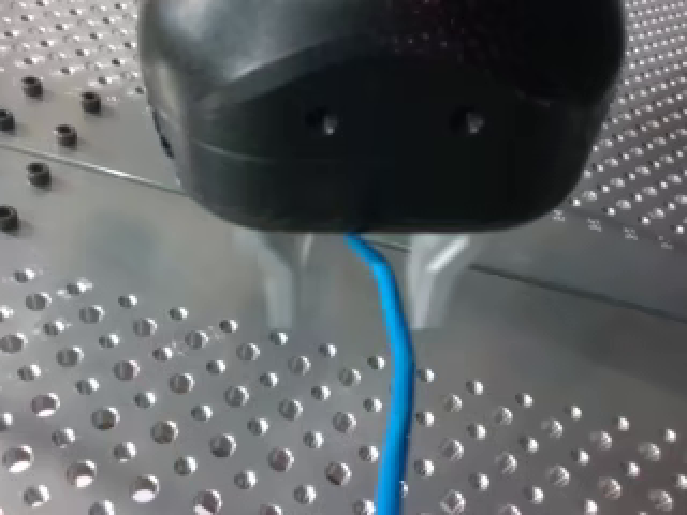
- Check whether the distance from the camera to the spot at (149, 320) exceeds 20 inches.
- nope
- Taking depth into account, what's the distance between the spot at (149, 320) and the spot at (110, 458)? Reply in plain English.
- Somewhere around 2.3 inches.
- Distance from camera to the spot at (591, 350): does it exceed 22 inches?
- nope
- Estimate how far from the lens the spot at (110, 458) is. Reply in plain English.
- The depth is 8.0 inches.
